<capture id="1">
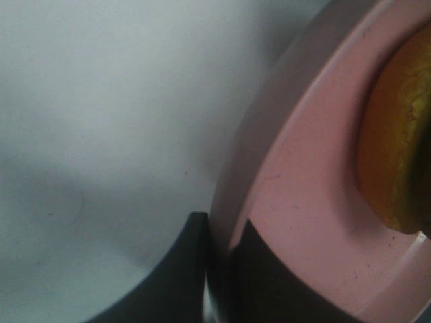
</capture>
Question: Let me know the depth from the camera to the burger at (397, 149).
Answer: About 11.2 cm from the camera.

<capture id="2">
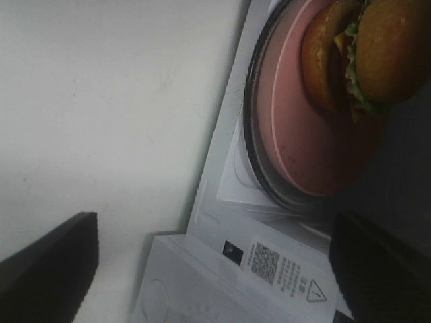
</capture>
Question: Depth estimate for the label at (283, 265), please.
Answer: Somewhere near 20.2 cm.

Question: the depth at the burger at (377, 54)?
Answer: It's roughly 27.4 cm from the lens.

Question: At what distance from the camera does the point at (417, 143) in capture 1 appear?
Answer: Approximately 11.2 cm.

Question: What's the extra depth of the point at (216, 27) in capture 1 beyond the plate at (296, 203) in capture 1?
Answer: Approximately 8.3 cm.

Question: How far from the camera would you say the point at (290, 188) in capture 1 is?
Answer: 11.5 cm.

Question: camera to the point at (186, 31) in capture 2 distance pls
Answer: Estimated at 30.7 cm.

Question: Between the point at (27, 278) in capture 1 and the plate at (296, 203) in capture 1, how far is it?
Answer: Straight line: 17.1 cm.

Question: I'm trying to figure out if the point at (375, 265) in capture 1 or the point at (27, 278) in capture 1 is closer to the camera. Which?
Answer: The point at (375, 265) in capture 1 is in front.

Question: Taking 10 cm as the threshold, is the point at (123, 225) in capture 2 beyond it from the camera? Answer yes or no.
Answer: Yes.

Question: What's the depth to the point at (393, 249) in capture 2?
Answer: Close to 9.0 cm.

